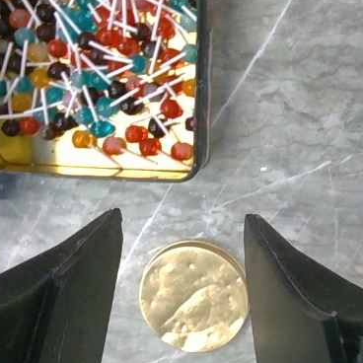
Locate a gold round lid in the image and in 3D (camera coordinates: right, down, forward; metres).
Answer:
(193,295), at (0.009, 0.084, 0.322)

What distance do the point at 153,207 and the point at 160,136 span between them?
0.057m

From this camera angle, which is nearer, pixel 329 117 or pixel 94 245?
pixel 94 245

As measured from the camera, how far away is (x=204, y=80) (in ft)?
0.905

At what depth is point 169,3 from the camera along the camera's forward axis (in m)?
0.290

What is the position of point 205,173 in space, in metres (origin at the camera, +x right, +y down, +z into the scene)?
(0.018, -0.006, 0.318)

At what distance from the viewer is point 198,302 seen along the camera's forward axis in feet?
1.055

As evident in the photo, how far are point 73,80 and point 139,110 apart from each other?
52mm

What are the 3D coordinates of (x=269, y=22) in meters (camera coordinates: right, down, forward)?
(0.062, -0.112, 0.294)

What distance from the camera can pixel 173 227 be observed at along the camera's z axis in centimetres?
32.8

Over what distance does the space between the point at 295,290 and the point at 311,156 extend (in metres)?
0.235

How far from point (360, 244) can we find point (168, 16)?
0.691 feet

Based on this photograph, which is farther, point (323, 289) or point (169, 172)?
point (169, 172)

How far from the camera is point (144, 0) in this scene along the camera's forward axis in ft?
0.958

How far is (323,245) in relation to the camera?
0.308 meters

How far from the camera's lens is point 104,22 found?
301 millimetres

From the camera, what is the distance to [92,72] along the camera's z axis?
0.313 meters

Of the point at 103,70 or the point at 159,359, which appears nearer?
the point at 103,70
